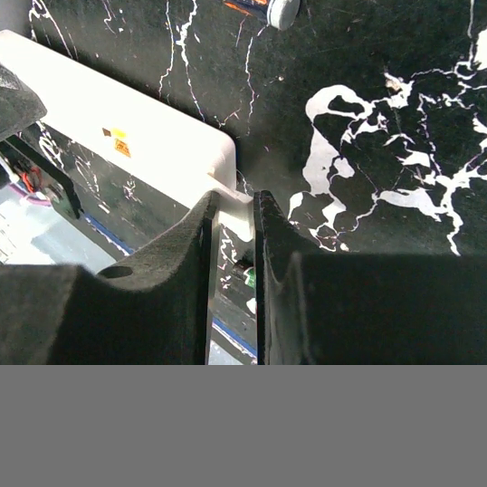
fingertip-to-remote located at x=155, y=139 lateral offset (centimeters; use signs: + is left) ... 3
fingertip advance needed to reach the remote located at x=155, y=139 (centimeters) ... 2
